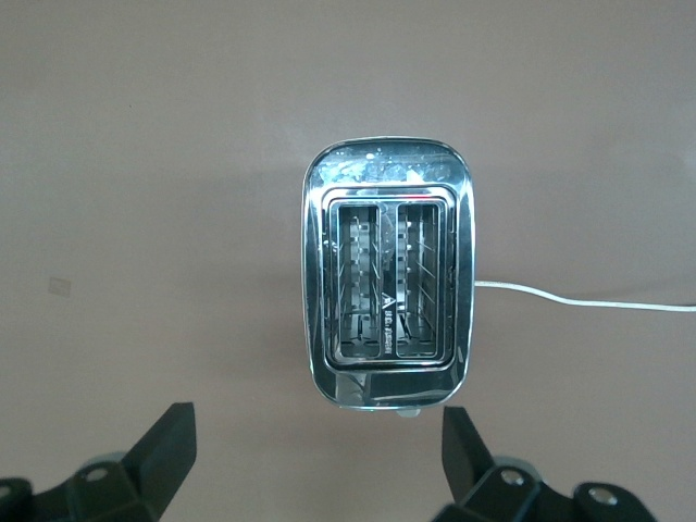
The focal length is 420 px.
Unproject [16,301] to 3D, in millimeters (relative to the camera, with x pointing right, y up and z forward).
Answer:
(-454, -53, 566)

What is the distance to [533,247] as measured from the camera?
55.3 cm

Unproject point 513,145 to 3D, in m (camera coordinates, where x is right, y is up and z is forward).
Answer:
(0.208, 0.150, 0.536)

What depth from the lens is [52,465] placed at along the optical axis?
1.968ft

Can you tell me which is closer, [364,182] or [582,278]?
[364,182]

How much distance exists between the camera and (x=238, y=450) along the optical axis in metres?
0.596

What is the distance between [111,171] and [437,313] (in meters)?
0.453

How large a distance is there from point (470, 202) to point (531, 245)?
0.230 meters

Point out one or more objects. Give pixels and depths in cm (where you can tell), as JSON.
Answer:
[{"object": "cord", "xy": [588, 302]}, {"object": "toaster", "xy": [387, 289], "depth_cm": 38.0}]

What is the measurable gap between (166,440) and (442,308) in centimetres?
30.1

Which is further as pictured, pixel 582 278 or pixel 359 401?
pixel 582 278

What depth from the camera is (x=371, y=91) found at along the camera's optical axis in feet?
1.735

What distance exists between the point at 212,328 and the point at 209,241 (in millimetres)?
119

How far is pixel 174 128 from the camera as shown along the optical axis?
53.8 cm

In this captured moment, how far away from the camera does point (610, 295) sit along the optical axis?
1.837 feet

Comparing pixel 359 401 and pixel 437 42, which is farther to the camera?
pixel 437 42

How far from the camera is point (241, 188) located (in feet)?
1.795

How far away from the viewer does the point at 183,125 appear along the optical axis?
1.762 ft
